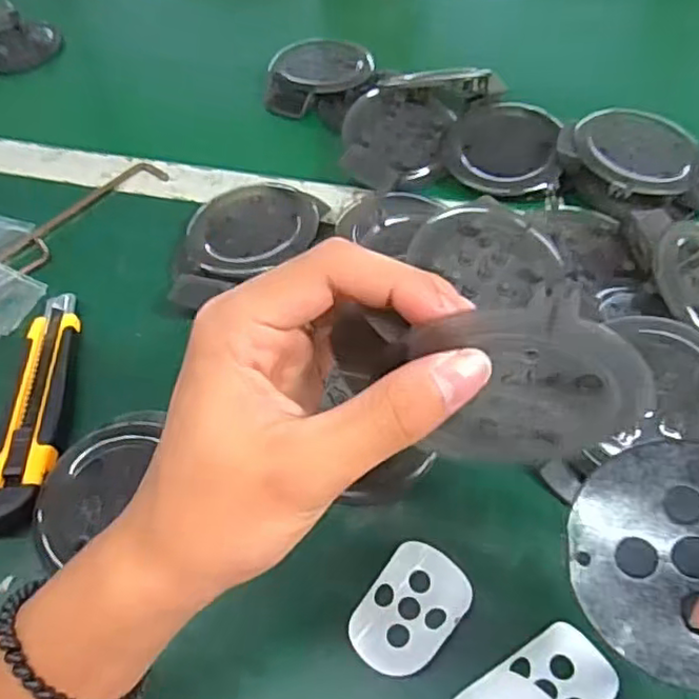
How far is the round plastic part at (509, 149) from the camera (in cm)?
48.6
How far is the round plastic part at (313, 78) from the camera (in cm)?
57.8
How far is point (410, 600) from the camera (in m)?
0.308
